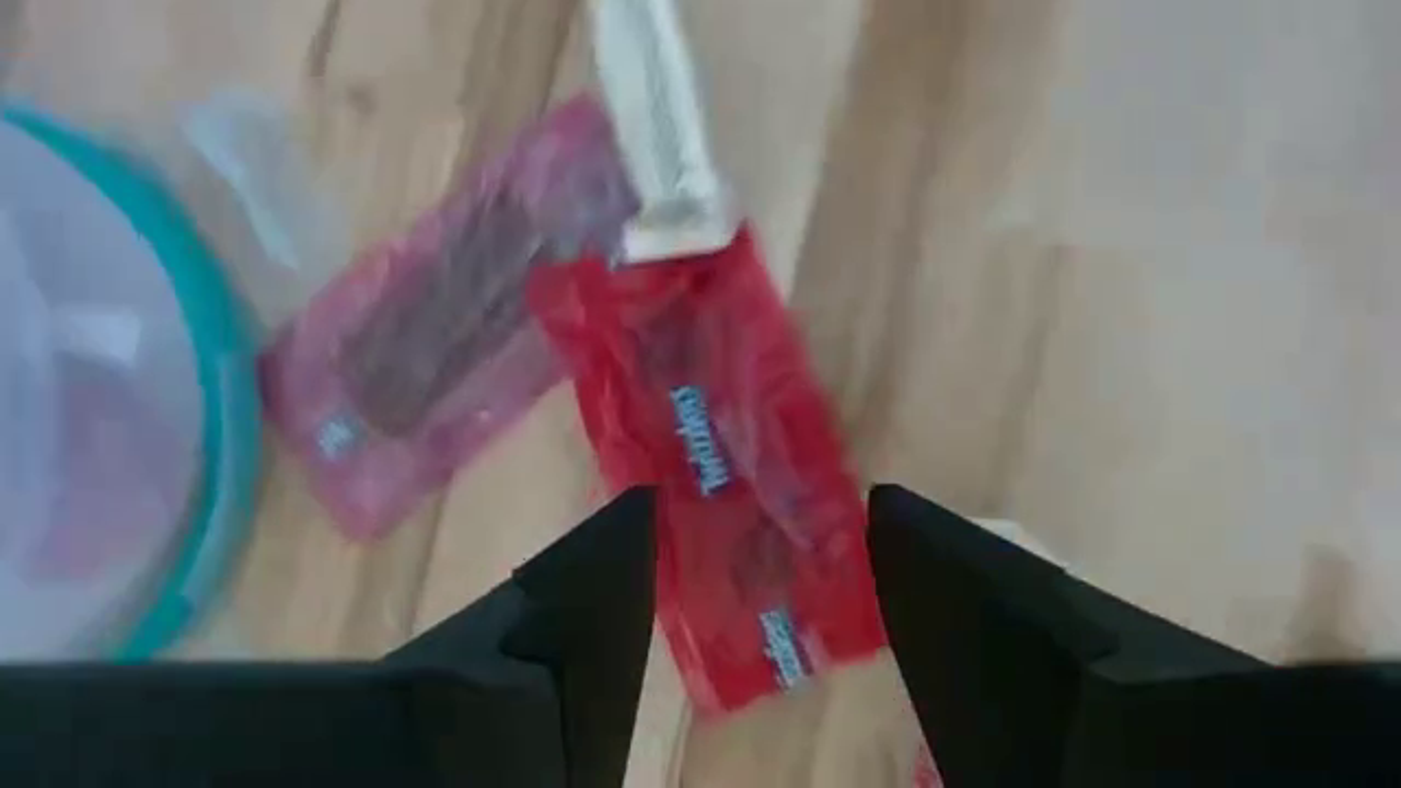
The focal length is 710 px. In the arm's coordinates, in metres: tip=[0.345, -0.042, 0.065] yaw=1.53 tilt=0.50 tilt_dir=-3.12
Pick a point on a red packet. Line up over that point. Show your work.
Red packet: pixel (712, 482)
Going straight down, the gripper lands at: (760, 518)
Offset right in the image ≈ -0.010 m
Offset up in the image ≈ 0.008 m
Image right, in the arm's axes = (cos(yaw), sin(yaw)) = (cos(1.53), sin(1.53)) = (0.041, 0.999)
Image up, in the arm's axes = (-sin(yaw), cos(yaw)) = (-0.999, 0.041)
Move = offset right * image right + offset up * image up = -0.010 * (0.041, 0.999) + 0.008 * (-0.999, 0.041) = (-0.008, -0.010) m
Target = tip + move = (0.345, -0.042) + (-0.008, -0.010) = (0.337, -0.052) m
Distance to move = sqrt((-0.008)^2 + (-0.010)^2) = 0.013 m
Lined up before the move (within 0.02 m)? 0.013 < 0.02, so yes
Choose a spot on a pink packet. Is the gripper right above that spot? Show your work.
Pink packet: pixel (427, 349)
Going straight down, the gripper lands at: (760, 518)
Offset right in the image ≈ -0.077 m
Offset up in the image ≈ 0.039 m
Image right, in the arm's axes = (cos(yaw), sin(yaw)) = (cos(1.53), sin(1.53)) = (0.041, 0.999)
Image up, in the arm's axes = (-sin(yaw), cos(yaw)) = (-0.999, 0.041)
Move = offset right * image right + offset up * image up = -0.077 * (0.041, 0.999) + 0.039 * (-0.999, 0.041) = (-0.042, -0.075) m
Target = tip + move = (0.345, -0.042) + (-0.042, -0.075) = (0.303, -0.117) m
Distance to move = sqrt((-0.042)^2 + (-0.075)^2) = 0.086 m
Lined up (within 0.02 m)? 0.086 >= 0.02, so no
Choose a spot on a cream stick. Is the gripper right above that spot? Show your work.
Cream stick: pixel (653, 121)
Going straight down, the gripper lands at: (760, 518)
Offset right in the image ≈ -0.023 m
Offset up in the image ≈ 0.088 m
Image right, in the arm's axes = (cos(yaw), sin(yaw)) = (cos(1.53), sin(1.53)) = (0.041, 0.999)
Image up, in the arm's axes = (-sin(yaw), cos(yaw)) = (-0.999, 0.041)
Move = offset right * image right + offset up * image up = -0.023 * (0.041, 0.999) + 0.088 * (-0.999, 0.041) = (-0.089, -0.019) m
Target = tip + move = (0.345, -0.042) + (-0.089, -0.019) = (0.256, -0.061) m
Distance to move = sqrt((-0.089)^2 + (-0.019)^2) = 0.091 m
Lined up (within 0.02 m)? 0.091 >= 0.02, so no
